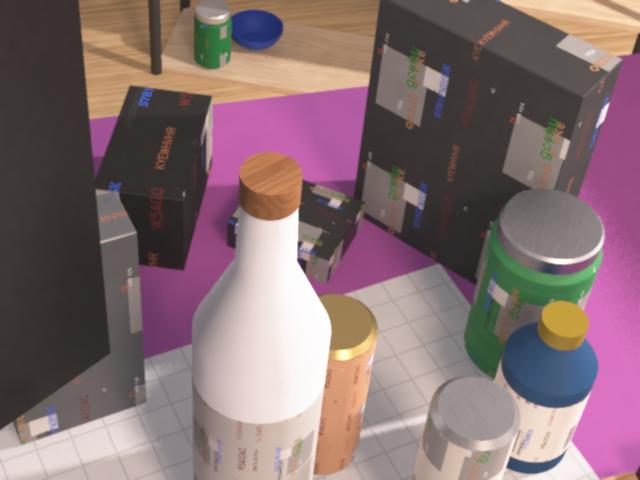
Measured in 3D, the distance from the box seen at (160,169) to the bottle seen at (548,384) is 33 centimetres.
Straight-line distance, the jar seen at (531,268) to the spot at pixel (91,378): 30 centimetres.
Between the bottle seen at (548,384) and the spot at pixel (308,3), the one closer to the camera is the bottle seen at (548,384).
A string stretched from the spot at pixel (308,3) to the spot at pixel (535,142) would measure 154 centimetres.
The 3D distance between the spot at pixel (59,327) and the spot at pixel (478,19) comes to 36 centimetres.
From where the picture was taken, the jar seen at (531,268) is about 76 centimetres away.
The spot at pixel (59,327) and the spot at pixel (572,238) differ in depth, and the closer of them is the spot at pixel (59,327).
